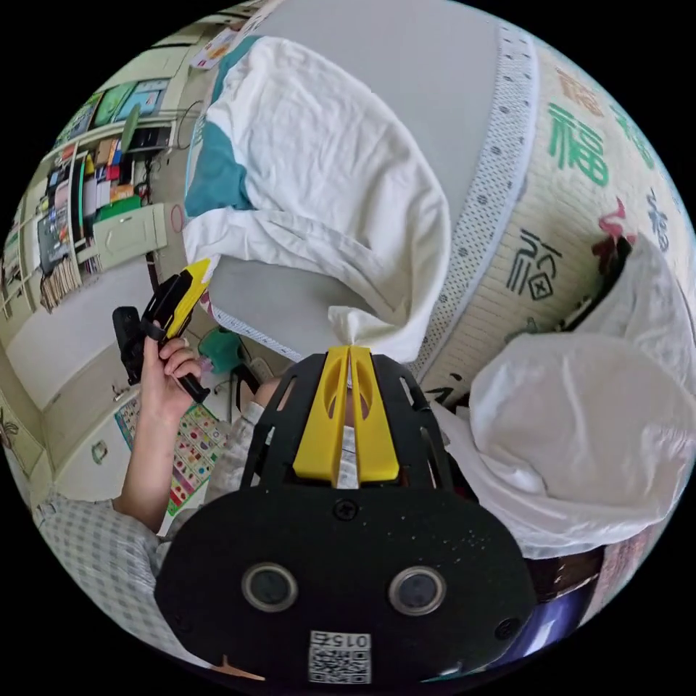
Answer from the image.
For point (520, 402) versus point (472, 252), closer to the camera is point (520, 402).
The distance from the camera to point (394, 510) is 4 cm.
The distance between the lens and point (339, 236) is 27 cm.
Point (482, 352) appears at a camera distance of 30 cm.
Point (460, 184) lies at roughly 18 cm from the camera.
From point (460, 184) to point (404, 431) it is 29 cm.
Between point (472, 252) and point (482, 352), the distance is 16 cm.
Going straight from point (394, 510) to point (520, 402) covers 23 cm.
